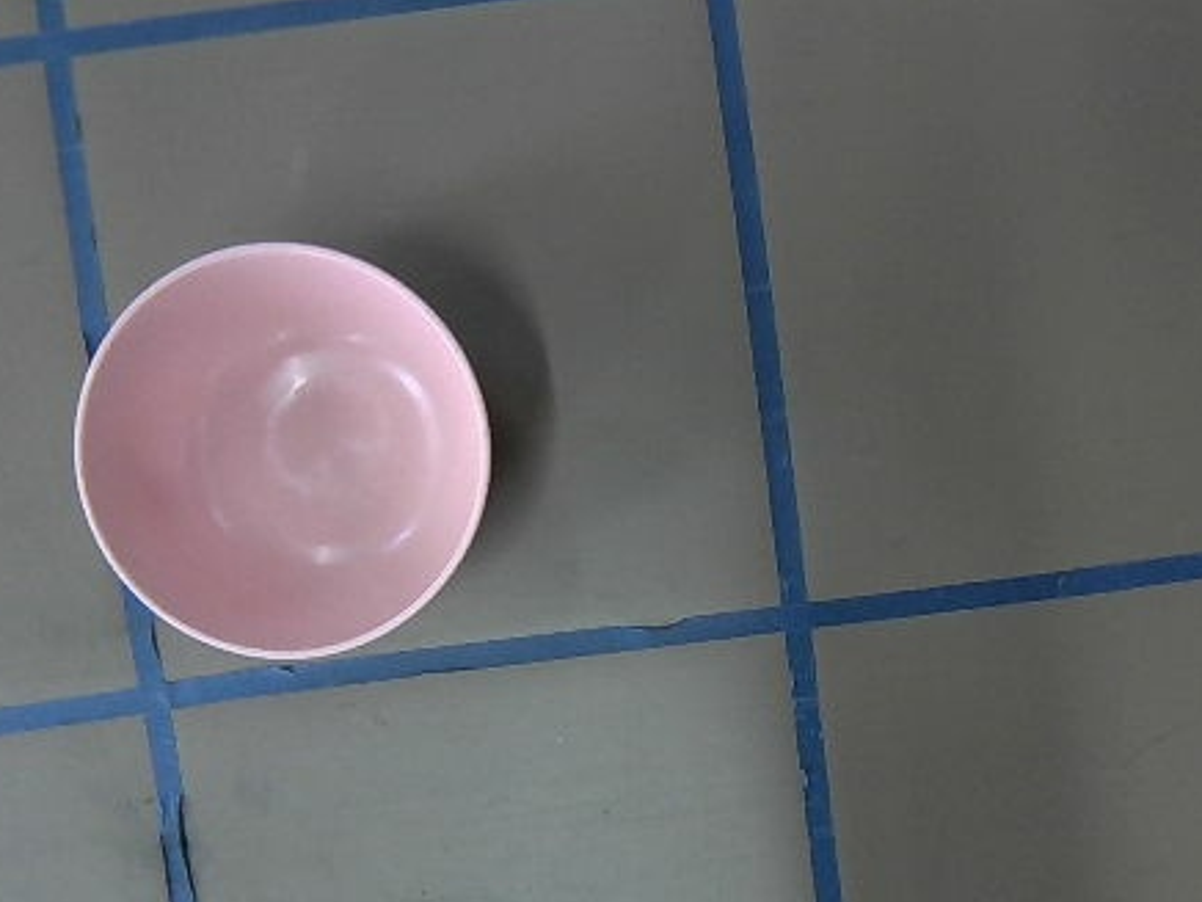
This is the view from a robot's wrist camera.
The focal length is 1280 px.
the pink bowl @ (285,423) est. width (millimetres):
135
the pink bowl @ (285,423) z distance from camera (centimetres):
46.0
